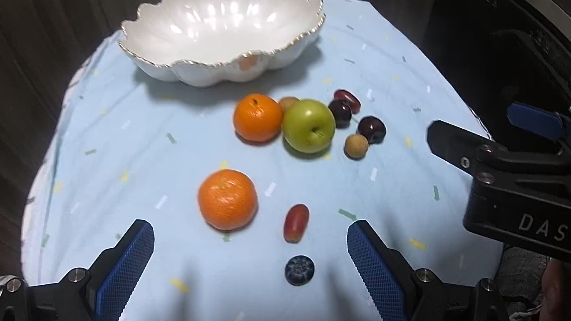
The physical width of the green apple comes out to 5 cm.
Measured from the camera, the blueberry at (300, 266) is 16 cm away.
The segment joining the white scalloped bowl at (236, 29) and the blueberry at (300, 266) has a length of 36 cm.
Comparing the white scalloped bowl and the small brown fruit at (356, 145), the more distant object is the white scalloped bowl.
